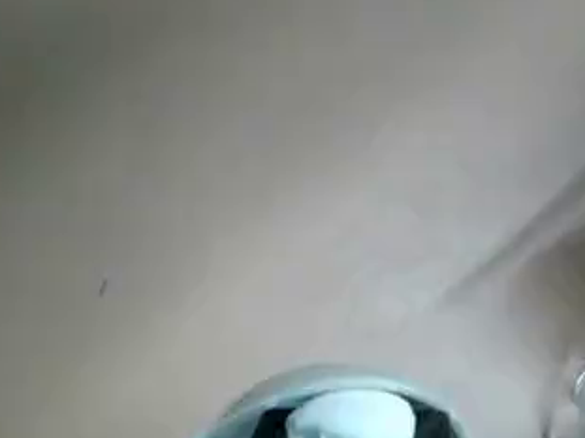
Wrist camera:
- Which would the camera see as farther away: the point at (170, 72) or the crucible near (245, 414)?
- The point at (170, 72)
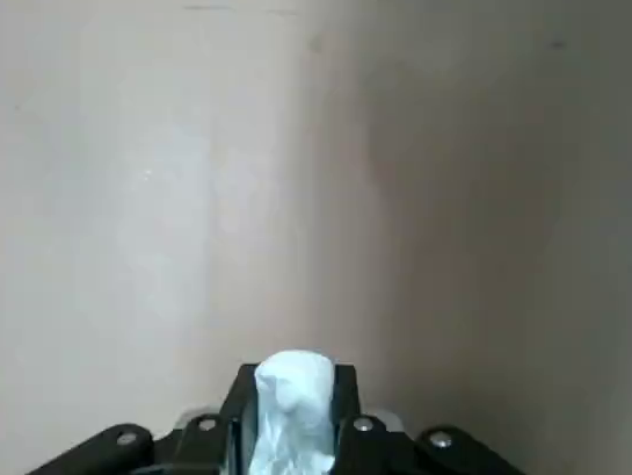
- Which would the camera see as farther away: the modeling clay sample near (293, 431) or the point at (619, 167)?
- The point at (619, 167)
